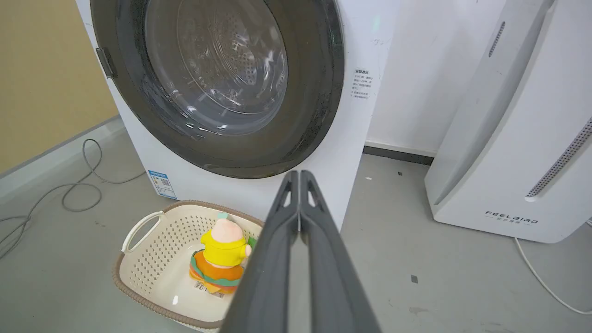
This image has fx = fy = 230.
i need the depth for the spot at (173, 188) Around 0.700 m
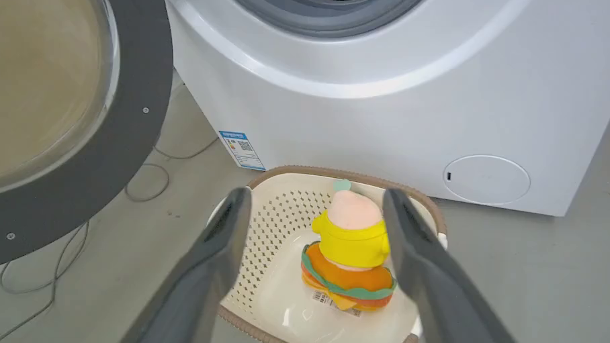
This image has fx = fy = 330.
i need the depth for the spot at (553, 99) Around 0.345 m
